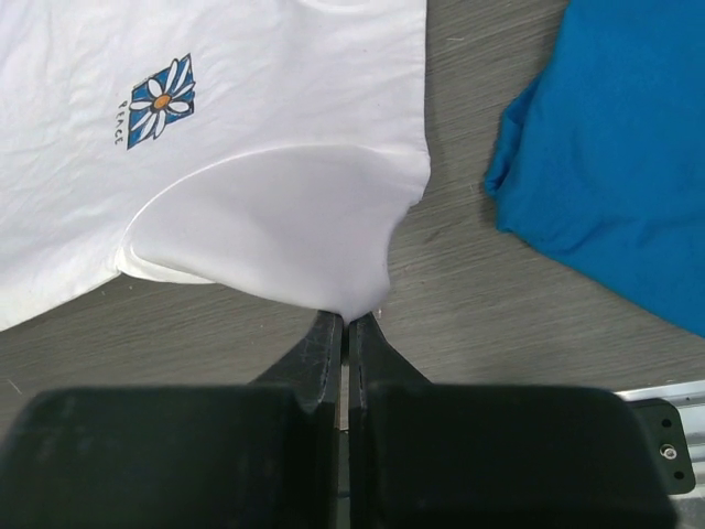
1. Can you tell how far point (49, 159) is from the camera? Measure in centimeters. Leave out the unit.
43.1
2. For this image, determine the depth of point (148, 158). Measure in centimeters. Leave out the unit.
38.7
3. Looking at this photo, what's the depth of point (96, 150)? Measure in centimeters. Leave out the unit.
41.1
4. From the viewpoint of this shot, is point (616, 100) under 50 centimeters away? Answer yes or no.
Yes
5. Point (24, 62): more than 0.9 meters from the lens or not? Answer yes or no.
No
